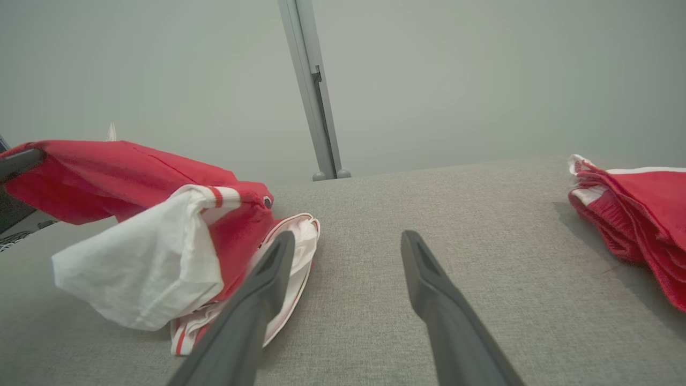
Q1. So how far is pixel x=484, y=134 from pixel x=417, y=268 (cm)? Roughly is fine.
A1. About 69 centimetres apart.

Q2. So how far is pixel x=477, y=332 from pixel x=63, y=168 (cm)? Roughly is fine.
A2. About 26 centimetres apart.

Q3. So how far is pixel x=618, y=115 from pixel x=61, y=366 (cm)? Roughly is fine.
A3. About 102 centimetres apart.

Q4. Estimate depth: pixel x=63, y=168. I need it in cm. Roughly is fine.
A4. Roughly 18 centimetres.

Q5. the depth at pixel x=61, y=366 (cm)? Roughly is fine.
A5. Depth: 20 centimetres.

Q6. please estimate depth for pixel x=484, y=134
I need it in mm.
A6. Depth: 654 millimetres.

